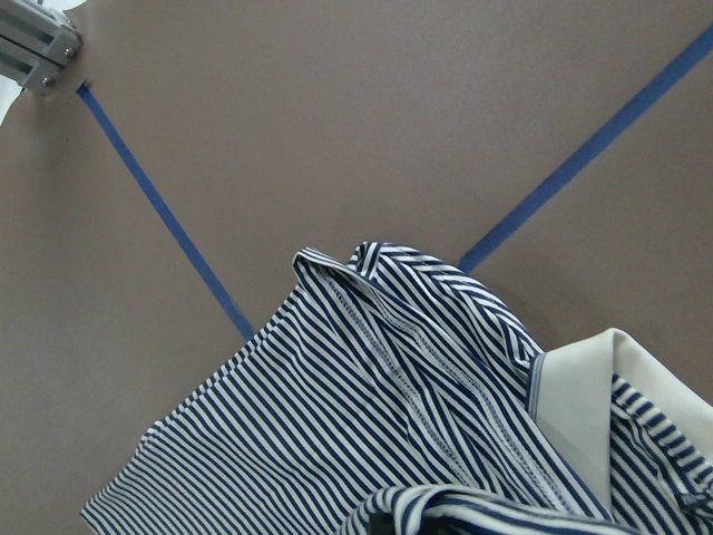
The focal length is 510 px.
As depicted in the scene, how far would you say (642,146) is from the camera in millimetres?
270

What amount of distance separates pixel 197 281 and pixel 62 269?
0.475 ft

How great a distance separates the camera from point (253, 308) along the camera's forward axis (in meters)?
0.351

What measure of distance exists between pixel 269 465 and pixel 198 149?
232 millimetres

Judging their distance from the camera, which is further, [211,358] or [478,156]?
[211,358]

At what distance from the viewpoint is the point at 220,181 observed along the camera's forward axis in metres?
0.378

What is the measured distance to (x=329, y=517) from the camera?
30.6cm

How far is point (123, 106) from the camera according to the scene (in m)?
0.427

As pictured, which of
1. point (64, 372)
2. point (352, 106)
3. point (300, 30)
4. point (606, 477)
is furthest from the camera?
point (64, 372)

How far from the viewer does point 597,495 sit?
25.2 centimetres

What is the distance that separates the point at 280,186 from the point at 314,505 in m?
0.206

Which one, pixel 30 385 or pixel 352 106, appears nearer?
pixel 352 106

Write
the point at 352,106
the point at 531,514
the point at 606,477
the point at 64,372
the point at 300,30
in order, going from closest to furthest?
the point at 531,514, the point at 606,477, the point at 352,106, the point at 300,30, the point at 64,372

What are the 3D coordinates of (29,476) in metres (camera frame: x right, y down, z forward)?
(-0.270, 0.173, 0.421)

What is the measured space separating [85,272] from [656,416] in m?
0.412

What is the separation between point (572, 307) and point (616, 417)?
5.8 centimetres

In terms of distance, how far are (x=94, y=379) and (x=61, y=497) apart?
9.7 centimetres

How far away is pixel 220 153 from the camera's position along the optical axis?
38.1 cm

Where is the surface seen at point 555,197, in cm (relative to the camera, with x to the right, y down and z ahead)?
(10.9, -3.7, 28.4)

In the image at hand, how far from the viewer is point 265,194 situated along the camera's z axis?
360 mm

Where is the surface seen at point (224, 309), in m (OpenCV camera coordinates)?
(-0.093, 0.030, 0.361)

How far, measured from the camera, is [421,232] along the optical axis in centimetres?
31.2

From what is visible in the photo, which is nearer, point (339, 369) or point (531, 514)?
point (531, 514)
